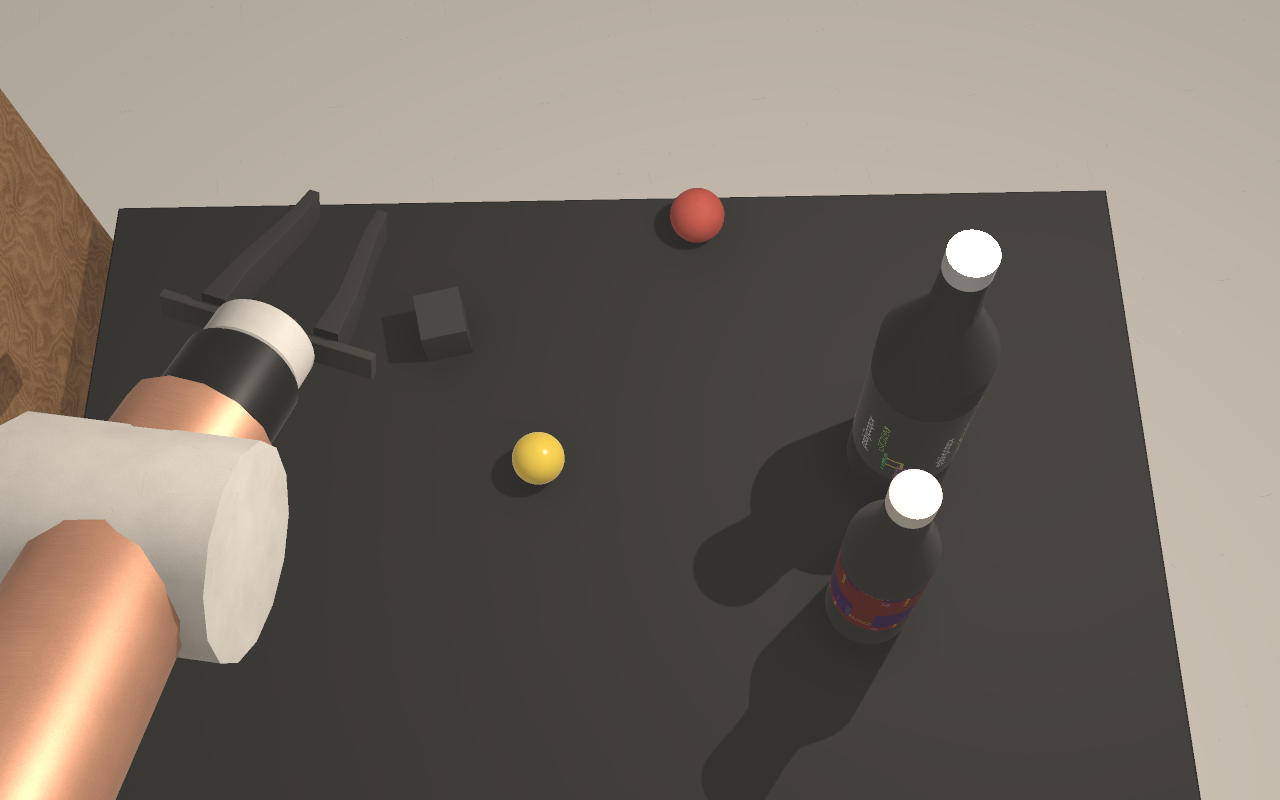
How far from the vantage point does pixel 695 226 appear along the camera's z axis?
1.095 m

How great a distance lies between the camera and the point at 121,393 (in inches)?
42.90

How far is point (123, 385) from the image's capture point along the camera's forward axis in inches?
43.01

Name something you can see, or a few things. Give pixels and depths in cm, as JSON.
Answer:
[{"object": "ball", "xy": [538, 458], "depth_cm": 101.8}]

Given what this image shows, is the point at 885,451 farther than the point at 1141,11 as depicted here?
No

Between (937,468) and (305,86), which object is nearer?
(937,468)

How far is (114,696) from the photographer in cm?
57.6

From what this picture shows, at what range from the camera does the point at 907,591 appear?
87.3 centimetres

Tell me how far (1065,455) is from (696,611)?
29.9 cm

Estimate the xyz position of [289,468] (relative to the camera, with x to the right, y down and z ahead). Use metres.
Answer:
(-0.263, 0.051, 1.061)

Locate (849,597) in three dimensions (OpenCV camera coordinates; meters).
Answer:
(0.137, 0.129, 0.921)

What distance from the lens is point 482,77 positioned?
2308 millimetres

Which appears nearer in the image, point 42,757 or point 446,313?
point 42,757

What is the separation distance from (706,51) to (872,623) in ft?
5.090

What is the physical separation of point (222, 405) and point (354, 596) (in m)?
0.350

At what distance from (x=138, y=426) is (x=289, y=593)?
36.7 cm

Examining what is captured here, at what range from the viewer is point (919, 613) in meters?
1.003

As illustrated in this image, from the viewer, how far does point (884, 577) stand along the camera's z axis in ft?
2.823
